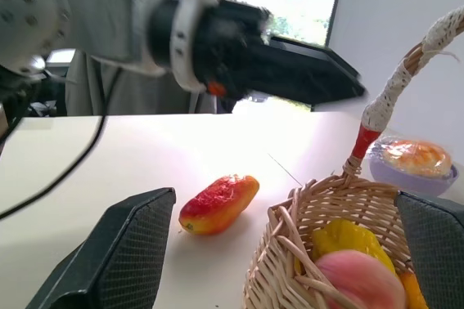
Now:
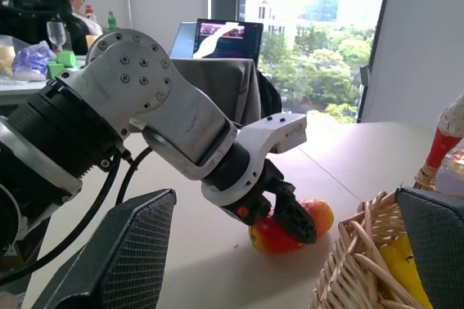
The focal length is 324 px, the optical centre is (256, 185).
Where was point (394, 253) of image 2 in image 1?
[325, 236]
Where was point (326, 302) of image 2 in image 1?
[254, 280]
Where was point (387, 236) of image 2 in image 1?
[319, 220]
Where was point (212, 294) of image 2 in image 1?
hidden
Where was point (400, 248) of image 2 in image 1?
[330, 232]
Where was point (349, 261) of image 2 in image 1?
[273, 243]
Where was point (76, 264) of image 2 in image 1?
on the gripper
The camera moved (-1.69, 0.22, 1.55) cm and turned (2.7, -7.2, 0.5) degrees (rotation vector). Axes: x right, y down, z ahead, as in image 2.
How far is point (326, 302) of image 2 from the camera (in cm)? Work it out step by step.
In image 1: (254, 280)
Lens distortion: small
With the camera's turn undone = (254, 280) rotated by (-2.7, 7.2, -0.5) degrees = (296, 297)
Shift in x = 296 - 326 = -30 px
Pixels from centre = 296 - 256 = 40 px
Depth = (focal length * move right - pixels from centre * move ahead) / shift = (324 * (-1.69) - 40 * 1.55) / (-30) = (-547.56 - 62) / (-30) = -609.56 / (-30) = 20.3 cm
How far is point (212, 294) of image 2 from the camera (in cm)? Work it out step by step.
In image 1: hidden, so can't triangulate
Estimated depth ~ 28.2 cm
